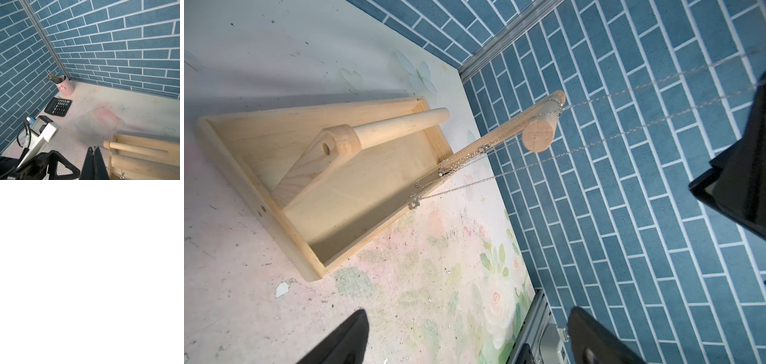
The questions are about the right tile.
[INFO] the stand seen at x=256, y=201 relative to gripper: left 183mm, up 4mm, forward 93mm
